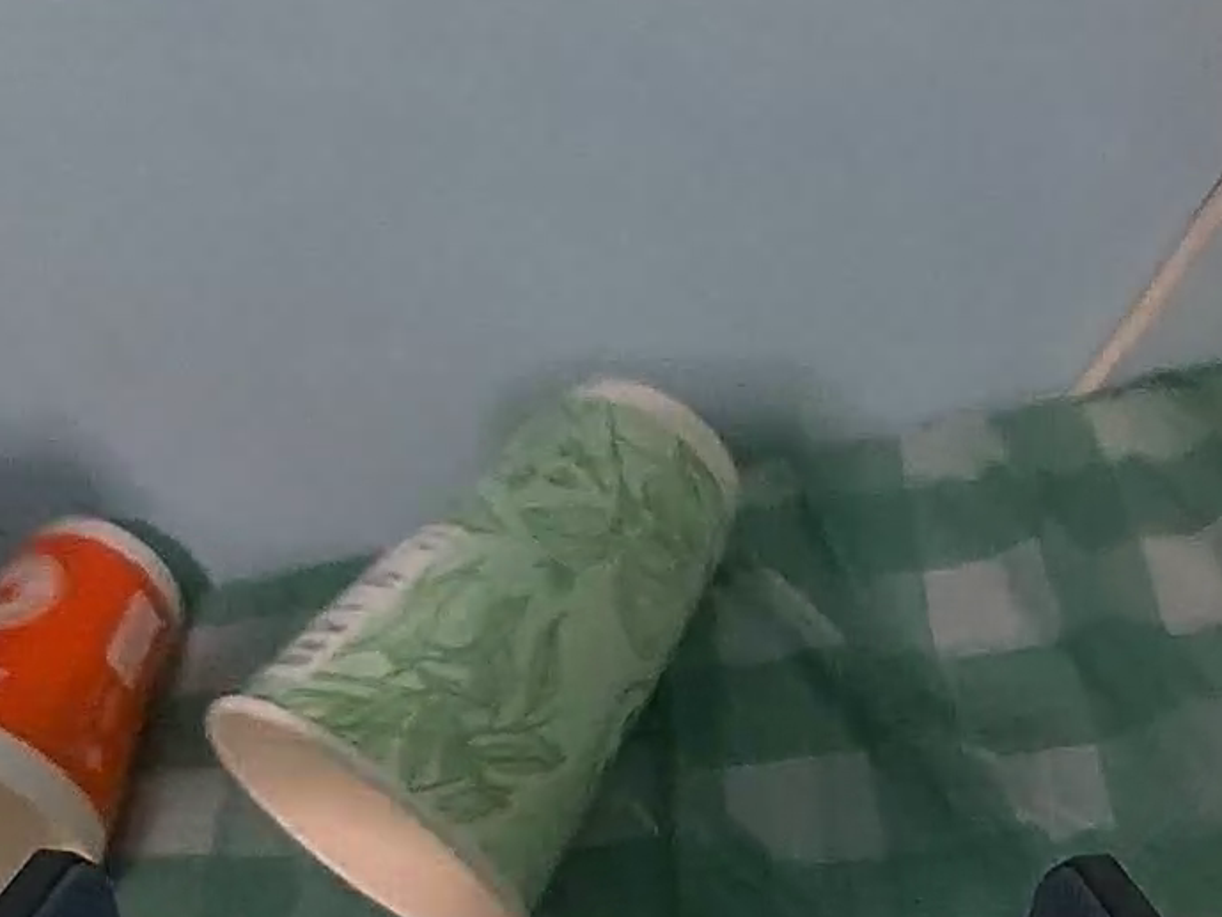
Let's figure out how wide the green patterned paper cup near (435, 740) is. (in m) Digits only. 0.067
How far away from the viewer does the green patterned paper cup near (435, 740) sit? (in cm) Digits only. 20.2
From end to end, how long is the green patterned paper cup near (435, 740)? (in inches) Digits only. 5.5
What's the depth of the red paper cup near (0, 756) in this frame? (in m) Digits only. 0.250
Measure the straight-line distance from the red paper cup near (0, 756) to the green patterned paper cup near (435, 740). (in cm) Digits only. 13.1
